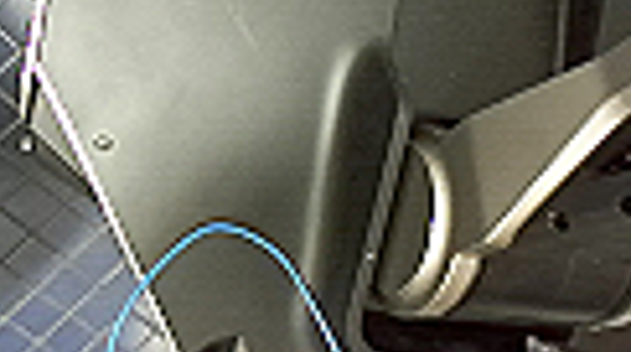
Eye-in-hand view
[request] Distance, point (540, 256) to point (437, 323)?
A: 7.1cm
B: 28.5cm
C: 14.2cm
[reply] C: 14.2cm
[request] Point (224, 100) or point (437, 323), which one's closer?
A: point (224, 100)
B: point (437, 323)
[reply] A: point (224, 100)
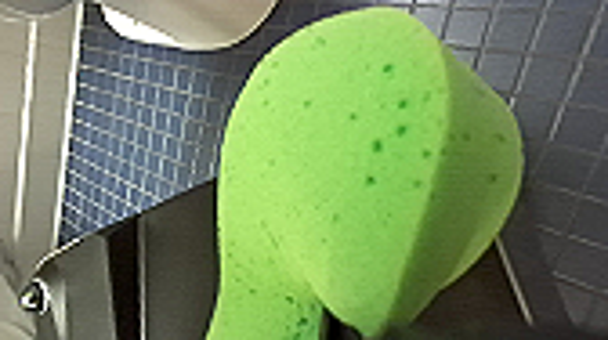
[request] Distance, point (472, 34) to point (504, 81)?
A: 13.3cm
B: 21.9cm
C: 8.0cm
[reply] C: 8.0cm
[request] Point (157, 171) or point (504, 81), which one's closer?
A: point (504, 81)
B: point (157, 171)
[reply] A: point (504, 81)
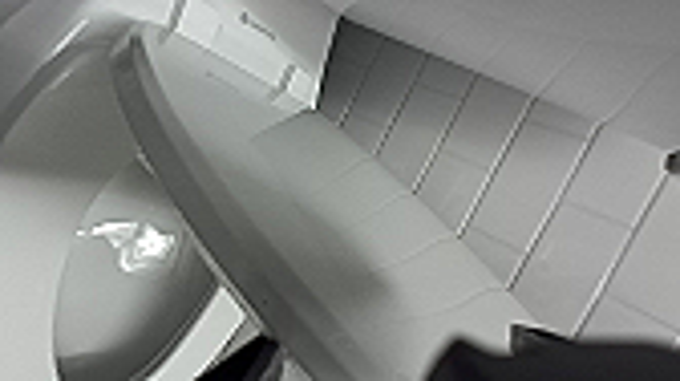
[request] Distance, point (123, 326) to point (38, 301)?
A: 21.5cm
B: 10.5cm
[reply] B: 10.5cm
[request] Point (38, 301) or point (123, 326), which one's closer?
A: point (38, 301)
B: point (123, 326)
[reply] A: point (38, 301)
